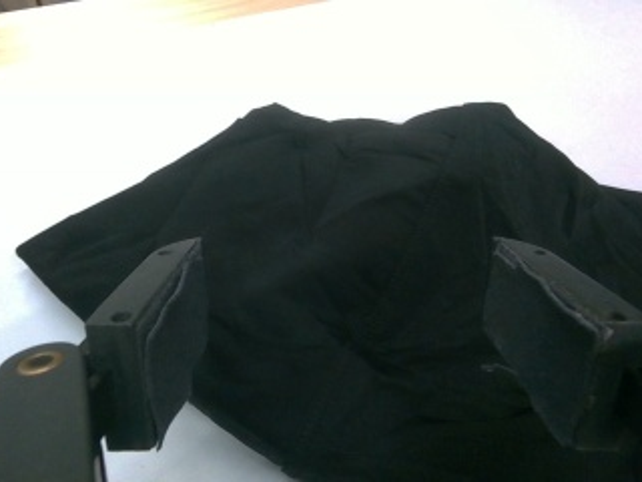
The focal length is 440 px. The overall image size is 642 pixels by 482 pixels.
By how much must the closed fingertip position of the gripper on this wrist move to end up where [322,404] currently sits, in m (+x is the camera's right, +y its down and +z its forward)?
(-0.005, 0.046, 0.027)

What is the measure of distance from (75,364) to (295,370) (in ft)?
0.314

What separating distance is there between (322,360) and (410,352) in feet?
0.108

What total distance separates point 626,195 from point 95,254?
26.1cm

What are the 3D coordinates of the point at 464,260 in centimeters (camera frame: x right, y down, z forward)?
(6.0, 0.8, 18.7)

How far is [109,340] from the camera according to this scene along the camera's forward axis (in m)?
0.064

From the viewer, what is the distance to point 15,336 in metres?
0.143

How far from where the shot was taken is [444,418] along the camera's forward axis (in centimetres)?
14.8

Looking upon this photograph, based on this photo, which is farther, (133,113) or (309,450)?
(133,113)

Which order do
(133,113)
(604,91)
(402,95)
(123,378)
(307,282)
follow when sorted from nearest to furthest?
(123,378) → (307,282) → (133,113) → (402,95) → (604,91)

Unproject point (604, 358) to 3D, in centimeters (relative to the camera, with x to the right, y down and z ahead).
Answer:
(4.3, 1.8, 6.7)

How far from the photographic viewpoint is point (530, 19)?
0.354 metres

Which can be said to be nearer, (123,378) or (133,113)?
(123,378)

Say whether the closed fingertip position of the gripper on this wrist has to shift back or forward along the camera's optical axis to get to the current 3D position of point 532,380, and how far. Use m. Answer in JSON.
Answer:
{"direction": "back", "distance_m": 0.031}

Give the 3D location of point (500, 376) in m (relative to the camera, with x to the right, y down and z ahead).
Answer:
(0.065, 0.049, 0.161)

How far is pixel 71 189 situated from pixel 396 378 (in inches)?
6.05

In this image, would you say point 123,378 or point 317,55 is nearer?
point 123,378

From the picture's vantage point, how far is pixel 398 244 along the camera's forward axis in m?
0.183

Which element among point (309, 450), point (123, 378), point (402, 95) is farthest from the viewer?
point (402, 95)

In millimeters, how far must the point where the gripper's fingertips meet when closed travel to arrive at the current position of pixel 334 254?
59

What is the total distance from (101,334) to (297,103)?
0.662 feet

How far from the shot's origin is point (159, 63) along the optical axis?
0.804ft

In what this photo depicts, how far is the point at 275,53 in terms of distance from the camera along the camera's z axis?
269 mm

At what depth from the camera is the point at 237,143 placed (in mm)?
209

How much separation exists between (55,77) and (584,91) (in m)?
0.329

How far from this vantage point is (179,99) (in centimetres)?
22.9

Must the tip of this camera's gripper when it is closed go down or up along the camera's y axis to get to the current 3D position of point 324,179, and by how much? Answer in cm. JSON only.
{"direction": "up", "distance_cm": 3.5}
